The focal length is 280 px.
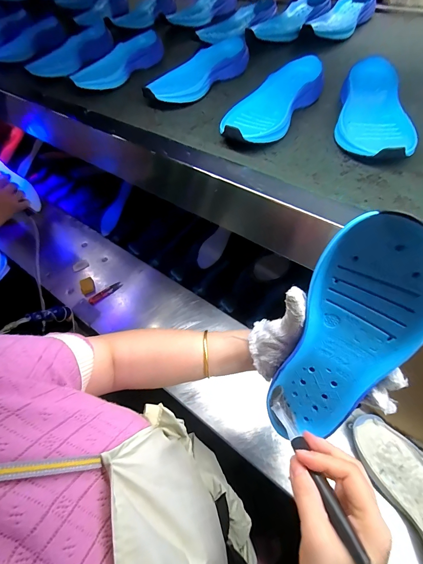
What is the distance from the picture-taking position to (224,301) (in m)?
0.808

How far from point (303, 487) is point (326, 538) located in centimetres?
3.4

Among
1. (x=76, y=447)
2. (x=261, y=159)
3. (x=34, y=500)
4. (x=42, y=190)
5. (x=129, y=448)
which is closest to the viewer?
(x=34, y=500)

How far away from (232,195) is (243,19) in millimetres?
621

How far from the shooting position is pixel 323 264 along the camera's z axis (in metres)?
0.240

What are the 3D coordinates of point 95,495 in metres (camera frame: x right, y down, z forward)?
(-0.081, 0.148, 0.197)

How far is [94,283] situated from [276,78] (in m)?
0.687

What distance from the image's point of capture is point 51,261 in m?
0.932

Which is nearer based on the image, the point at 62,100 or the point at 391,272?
the point at 391,272

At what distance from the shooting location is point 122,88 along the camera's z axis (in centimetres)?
60.7

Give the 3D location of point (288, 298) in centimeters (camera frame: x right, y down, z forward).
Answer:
(7.0, 1.5, 25.8)

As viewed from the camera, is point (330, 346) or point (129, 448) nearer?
point (129, 448)

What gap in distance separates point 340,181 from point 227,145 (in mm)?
178

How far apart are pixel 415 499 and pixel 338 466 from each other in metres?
0.421

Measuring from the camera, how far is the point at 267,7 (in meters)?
0.711

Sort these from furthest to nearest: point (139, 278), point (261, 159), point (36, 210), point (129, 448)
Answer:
point (36, 210), point (139, 278), point (261, 159), point (129, 448)

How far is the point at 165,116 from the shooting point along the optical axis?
0.519m

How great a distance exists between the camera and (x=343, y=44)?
64.7 centimetres

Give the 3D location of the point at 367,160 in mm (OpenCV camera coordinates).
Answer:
(212, -166, 387)

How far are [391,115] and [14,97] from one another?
0.759 metres

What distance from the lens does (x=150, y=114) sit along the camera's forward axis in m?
0.529

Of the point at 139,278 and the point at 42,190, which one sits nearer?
the point at 139,278

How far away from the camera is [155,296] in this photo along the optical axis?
31.77 inches
